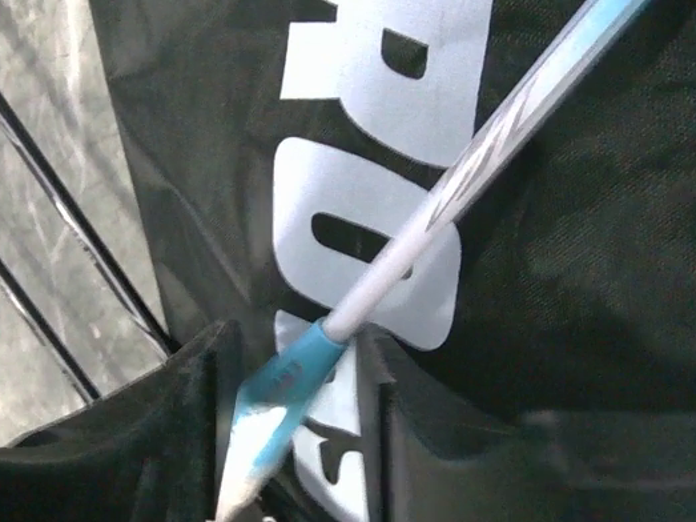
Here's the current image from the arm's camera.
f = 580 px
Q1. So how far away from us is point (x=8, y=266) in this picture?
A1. Roughly 0.251 m.

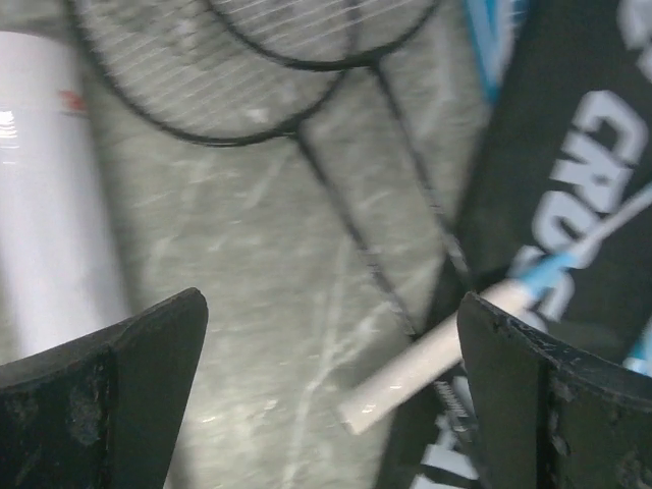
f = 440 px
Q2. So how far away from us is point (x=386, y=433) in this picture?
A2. Roughly 0.350 m.

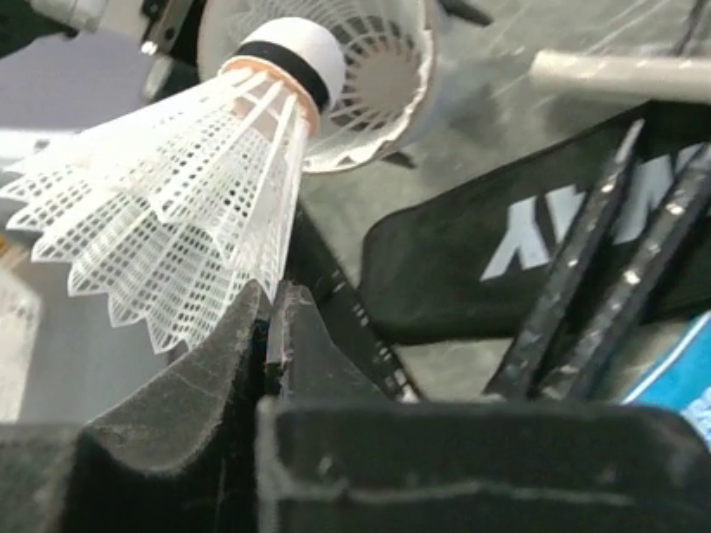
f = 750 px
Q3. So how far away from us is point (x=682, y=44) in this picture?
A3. Roughly 0.491 m.

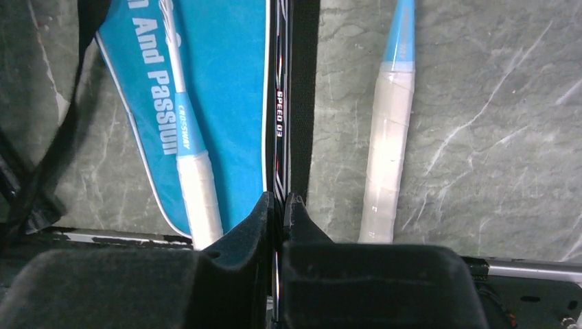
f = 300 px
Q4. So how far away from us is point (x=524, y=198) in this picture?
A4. Roughly 0.243 m.

